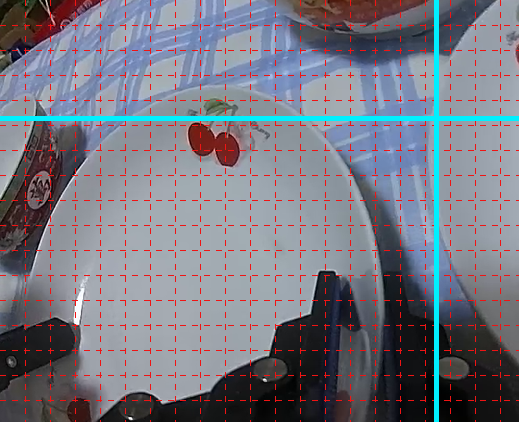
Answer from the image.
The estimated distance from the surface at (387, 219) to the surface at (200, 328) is 8.3 centimeters.
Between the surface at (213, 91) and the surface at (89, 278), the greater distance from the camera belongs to the surface at (89, 278).
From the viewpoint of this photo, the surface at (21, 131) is 27.4 centimeters away.
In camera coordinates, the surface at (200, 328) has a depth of 16.6 centimeters.
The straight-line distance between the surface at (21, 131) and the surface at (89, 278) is 13.9 centimeters.
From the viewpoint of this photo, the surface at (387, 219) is 14.2 centimeters away.
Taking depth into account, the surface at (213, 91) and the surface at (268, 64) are 4.5 centimeters apart.
